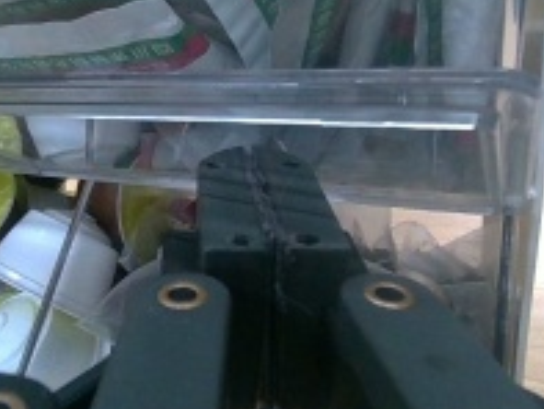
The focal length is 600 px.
Check which of point (365, 56) and point (161, 42) is farther from the camera.
Point (365, 56).
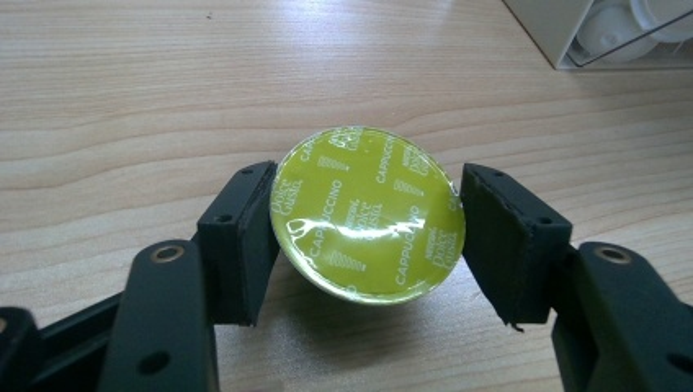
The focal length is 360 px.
Check which of point (464, 360) and point (623, 144) is farther from the camera.
Point (623, 144).
